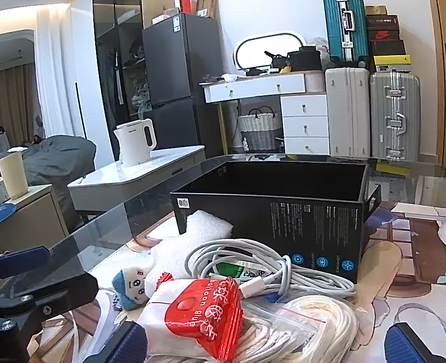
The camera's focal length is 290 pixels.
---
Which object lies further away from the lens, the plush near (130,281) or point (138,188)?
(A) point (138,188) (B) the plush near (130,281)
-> A
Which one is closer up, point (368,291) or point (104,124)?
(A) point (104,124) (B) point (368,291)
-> B
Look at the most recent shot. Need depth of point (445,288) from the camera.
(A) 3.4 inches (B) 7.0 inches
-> B
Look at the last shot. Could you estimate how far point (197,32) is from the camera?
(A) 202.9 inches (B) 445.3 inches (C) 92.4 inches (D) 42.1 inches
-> C
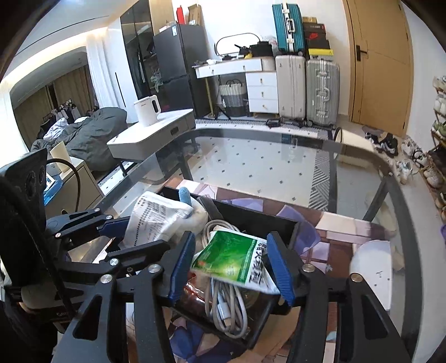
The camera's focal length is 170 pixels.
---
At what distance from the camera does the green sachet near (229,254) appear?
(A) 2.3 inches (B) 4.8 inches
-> B
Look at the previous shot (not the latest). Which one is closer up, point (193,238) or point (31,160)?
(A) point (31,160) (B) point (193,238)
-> B
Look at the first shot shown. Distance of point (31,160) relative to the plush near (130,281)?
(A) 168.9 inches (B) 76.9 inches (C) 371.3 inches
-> B
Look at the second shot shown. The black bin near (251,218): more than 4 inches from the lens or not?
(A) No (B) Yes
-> B
